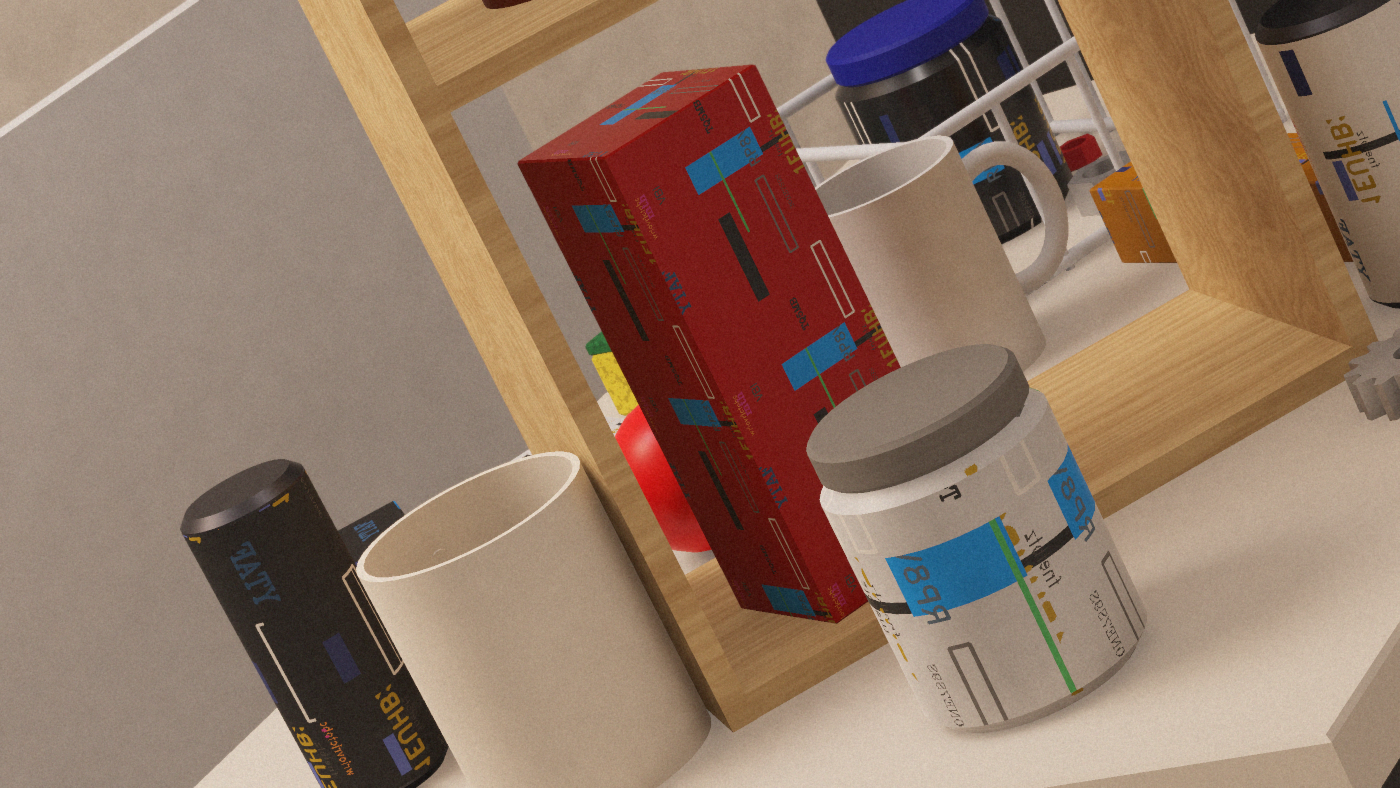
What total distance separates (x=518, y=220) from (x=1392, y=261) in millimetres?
823

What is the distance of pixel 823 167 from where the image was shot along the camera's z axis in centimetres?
525.6

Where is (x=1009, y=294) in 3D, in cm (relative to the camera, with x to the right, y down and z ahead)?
(13.1, -4.2, 161.5)

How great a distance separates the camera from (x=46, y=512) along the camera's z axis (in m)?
1.87

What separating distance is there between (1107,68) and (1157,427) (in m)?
0.17

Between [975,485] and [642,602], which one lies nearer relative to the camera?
[975,485]

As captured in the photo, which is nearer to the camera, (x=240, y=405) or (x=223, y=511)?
(x=223, y=511)

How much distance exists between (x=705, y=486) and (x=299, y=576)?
0.16m

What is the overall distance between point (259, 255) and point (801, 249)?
2.233 ft

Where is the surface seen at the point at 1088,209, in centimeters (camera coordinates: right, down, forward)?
(18.0, -8.6, 177.5)

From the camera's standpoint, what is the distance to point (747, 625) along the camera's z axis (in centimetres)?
145.5

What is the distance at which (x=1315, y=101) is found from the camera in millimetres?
1444

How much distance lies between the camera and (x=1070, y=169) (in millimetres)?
1858

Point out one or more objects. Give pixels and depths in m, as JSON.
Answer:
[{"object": "nut", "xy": [1081, 151], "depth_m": 1.852}, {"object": "jar", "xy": [976, 540], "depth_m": 1.251}]

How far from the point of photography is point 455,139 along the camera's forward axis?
1.33m

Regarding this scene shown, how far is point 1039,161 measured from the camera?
163.9 cm

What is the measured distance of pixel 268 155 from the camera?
2044mm

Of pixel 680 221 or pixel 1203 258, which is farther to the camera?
pixel 1203 258
